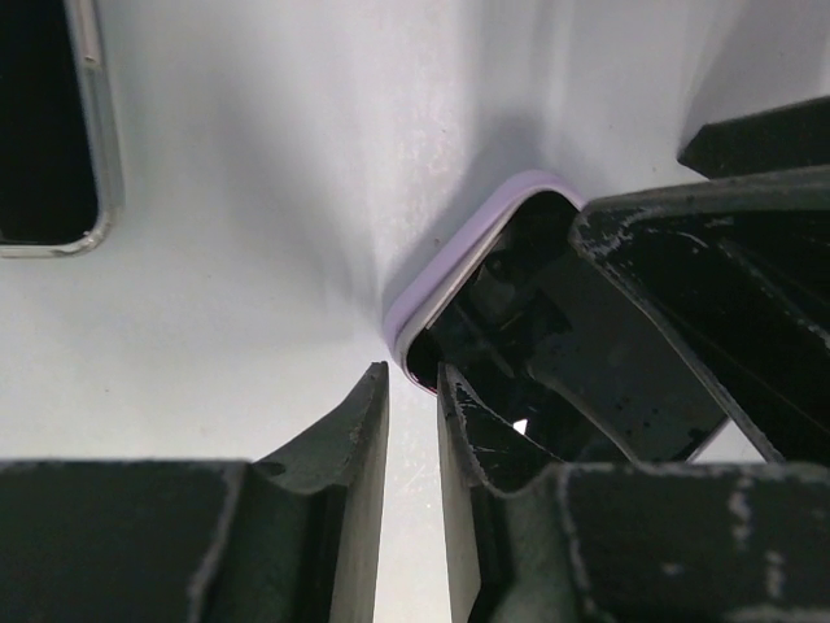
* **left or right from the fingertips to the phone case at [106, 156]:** Left.
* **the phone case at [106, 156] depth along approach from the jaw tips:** 0.023 meters.
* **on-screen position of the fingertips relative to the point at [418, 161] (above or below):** Below.
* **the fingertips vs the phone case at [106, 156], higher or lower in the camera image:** Lower.
